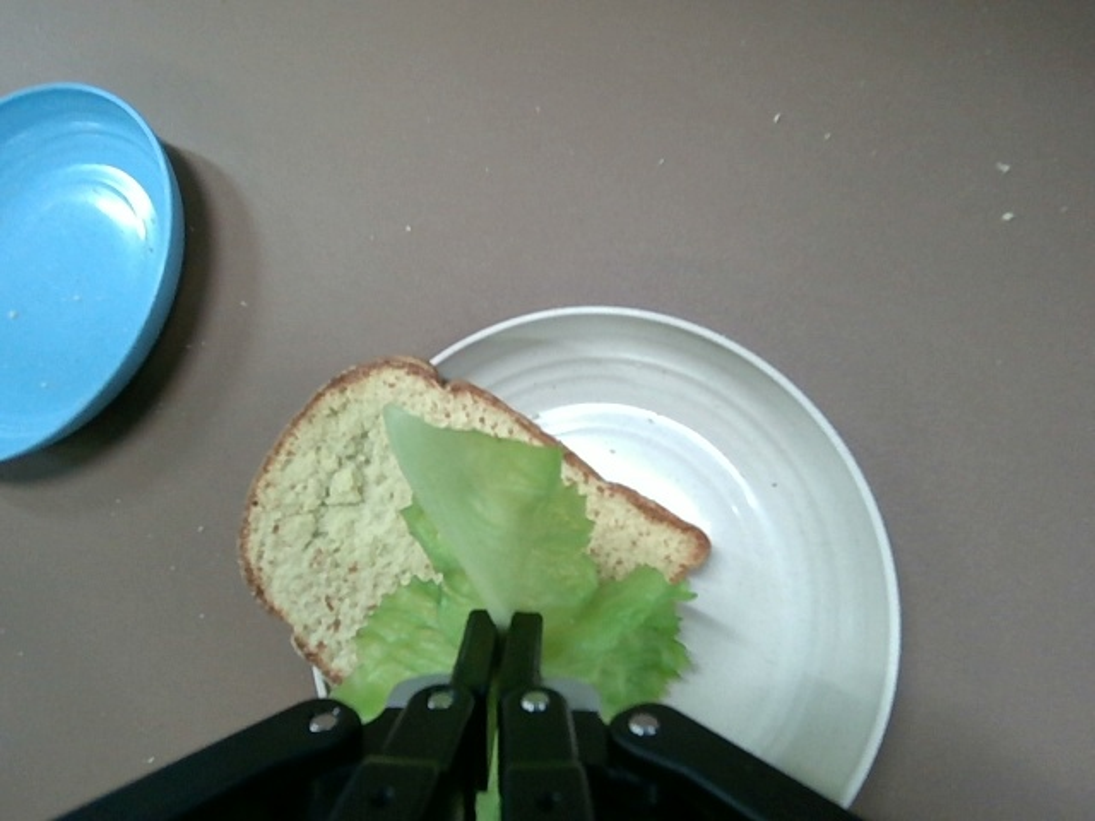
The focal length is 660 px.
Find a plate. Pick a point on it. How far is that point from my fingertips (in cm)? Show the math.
Where the fingertips would meet: pixel (508, 654), depth ≈ 16.4 cm
Plate: pixel (770, 515), depth ≈ 22.5 cm
Ahead = object depth - fingertip depth = 22.5 - 16.4 = 6.1 cm
Right of the fingertips ≈ 8.5 cm
Down from the fingertips ≈ -2.5 cm
Straight-line distance = sqrt(ahead^2 + right^2 + down^2) = sqrt(6.1^2 + 8.5^2 + (-2.5)^2) = 10.8 cm
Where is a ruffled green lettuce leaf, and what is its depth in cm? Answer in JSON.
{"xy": [498, 515], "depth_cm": 13.7}
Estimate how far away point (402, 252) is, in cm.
29.6
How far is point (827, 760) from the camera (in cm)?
19.5
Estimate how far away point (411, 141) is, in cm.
30.8
